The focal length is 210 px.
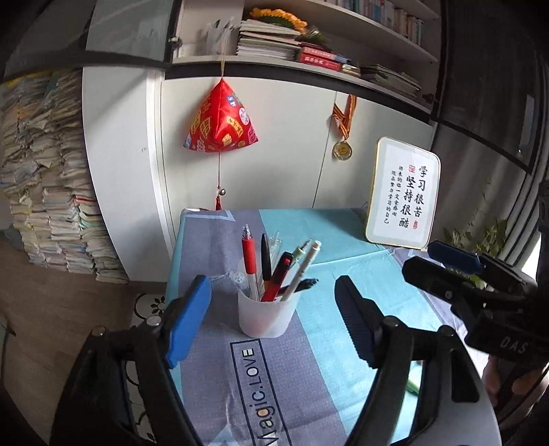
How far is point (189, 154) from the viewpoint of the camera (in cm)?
57.0

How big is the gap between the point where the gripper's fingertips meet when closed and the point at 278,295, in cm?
9.4

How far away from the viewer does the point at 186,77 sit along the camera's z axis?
0.441 m

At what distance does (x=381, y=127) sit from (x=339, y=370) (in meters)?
0.744

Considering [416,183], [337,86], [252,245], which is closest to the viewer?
[252,245]

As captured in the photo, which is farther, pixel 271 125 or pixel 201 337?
pixel 271 125

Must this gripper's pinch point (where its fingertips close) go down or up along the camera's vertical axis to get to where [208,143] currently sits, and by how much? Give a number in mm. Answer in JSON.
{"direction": "up", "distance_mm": 223}

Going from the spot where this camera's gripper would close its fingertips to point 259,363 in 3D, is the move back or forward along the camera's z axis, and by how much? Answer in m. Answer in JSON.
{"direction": "forward", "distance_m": 0.082}

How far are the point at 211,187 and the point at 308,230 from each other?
368 mm

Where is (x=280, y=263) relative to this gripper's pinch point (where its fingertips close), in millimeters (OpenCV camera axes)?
(5, 5, 82)

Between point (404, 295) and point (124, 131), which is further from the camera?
point (124, 131)

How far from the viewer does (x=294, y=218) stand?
478mm

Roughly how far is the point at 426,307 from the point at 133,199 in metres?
0.798

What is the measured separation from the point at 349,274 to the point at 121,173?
64.7 centimetres

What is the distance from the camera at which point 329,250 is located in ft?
1.312

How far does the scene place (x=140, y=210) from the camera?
1.876ft

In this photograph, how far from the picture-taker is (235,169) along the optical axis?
63.3cm

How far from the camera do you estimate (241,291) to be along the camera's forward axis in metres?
0.198

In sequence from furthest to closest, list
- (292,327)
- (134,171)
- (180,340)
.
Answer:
(134,171) > (292,327) > (180,340)

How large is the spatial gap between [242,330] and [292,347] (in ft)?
0.223

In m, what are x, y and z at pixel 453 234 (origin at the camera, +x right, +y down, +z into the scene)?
(0.575, 0.033, 0.499)

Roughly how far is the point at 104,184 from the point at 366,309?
71.9 cm

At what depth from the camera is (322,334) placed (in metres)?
0.254

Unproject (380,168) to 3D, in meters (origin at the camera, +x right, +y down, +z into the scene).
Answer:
(0.226, -0.121, 0.405)

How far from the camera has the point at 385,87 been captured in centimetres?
64.9

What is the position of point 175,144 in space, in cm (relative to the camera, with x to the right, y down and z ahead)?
(-29.7, -23.4, 54.0)

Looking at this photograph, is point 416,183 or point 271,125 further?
point 271,125
